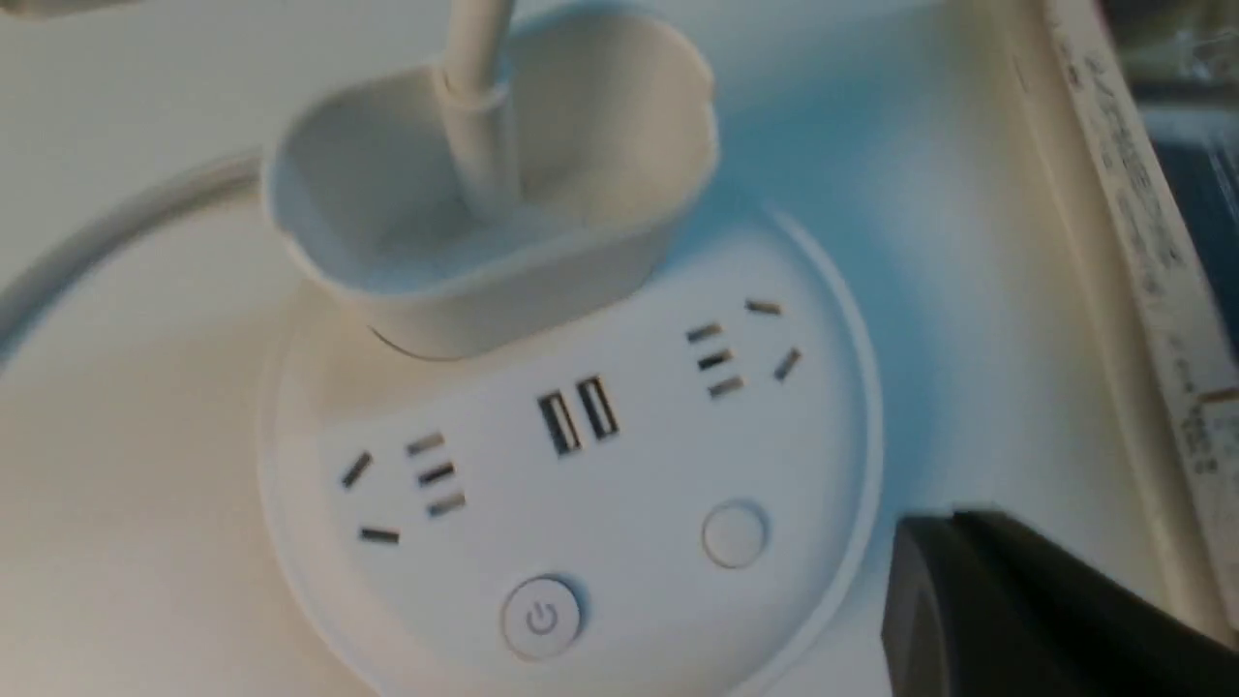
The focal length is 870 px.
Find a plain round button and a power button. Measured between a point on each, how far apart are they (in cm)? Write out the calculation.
Plain round button: at (735, 532), depth ≈ 19.3 cm
Power button: at (543, 617), depth ≈ 18.7 cm
Gap across the image ≈ 4.5 cm
Depth gap = 19.3 - 18.7 = 0.6 cm
Distance = sqrt(gap across the image^2 + depth gap^2) = sqrt(4.5^2 + 0.6^2) = 4.5 cm
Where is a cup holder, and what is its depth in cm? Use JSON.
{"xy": [484, 231], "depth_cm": 19.7}
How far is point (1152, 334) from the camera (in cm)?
21.3
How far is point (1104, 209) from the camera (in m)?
0.222
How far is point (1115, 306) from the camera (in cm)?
22.9
